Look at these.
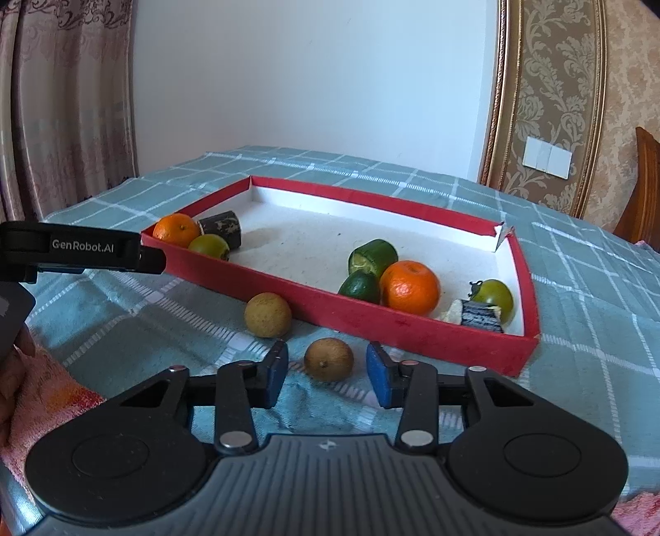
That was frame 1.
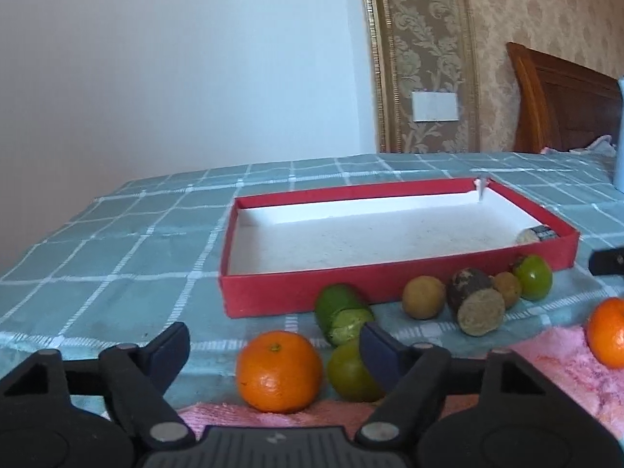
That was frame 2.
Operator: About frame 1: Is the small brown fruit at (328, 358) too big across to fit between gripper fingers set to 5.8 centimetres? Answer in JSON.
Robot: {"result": false}
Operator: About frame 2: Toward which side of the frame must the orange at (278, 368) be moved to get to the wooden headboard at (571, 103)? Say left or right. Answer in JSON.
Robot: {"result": "right"}
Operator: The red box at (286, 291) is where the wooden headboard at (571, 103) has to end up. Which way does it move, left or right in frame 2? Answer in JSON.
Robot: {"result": "left"}
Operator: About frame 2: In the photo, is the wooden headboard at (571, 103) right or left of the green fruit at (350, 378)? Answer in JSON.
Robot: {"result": "right"}
